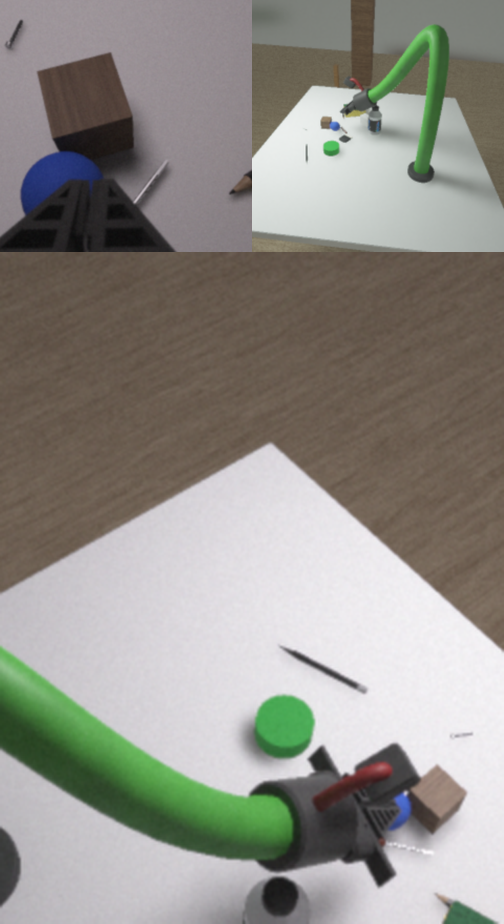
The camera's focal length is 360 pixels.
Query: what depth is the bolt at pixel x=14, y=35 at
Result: 25.2 centimetres
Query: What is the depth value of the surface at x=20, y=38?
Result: 25.6 centimetres
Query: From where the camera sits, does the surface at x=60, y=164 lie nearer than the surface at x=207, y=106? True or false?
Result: true
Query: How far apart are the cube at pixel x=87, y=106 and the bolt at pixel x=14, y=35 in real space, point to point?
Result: 10.4 centimetres
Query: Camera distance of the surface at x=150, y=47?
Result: 24.9 centimetres
